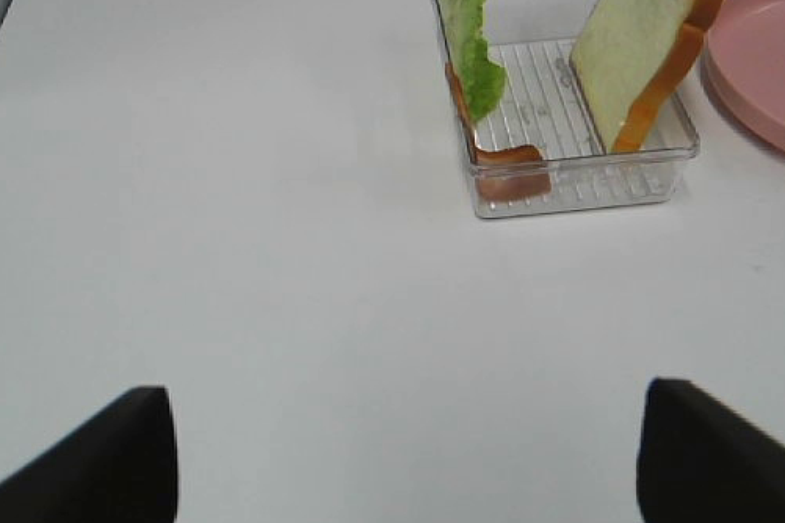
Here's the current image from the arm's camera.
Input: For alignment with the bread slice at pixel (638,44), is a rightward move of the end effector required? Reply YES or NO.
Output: YES
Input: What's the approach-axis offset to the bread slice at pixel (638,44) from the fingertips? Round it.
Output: 38 centimeters
